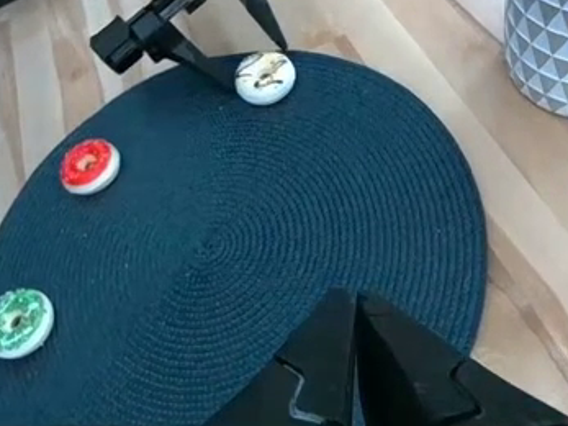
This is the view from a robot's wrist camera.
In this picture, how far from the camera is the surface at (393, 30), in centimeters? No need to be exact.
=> 44cm
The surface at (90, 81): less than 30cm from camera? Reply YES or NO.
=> NO
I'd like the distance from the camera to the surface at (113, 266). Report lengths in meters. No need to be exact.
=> 0.39m
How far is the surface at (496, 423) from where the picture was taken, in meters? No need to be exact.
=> 0.06m
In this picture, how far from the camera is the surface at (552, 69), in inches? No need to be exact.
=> 13in
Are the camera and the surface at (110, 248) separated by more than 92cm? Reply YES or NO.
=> NO
